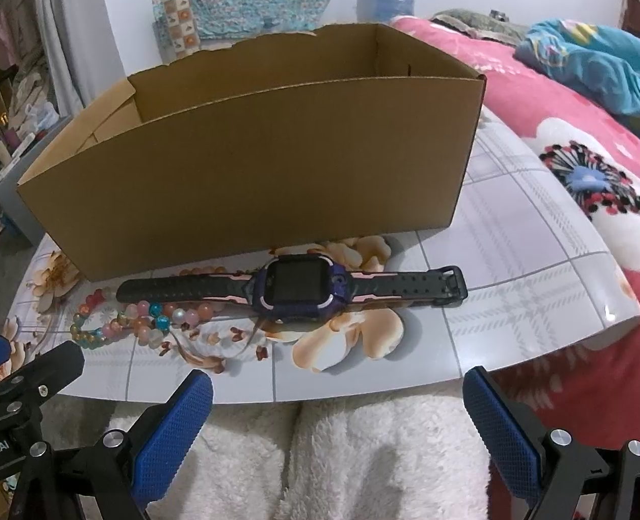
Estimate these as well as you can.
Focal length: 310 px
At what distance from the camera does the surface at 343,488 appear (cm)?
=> 13.2 centimetres
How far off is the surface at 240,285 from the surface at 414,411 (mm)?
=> 123 millimetres
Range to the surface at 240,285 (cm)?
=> 18.3 centimetres
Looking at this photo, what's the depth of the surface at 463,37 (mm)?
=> 547 millimetres
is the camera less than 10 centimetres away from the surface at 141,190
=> nope
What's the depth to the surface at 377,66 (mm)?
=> 311 millimetres
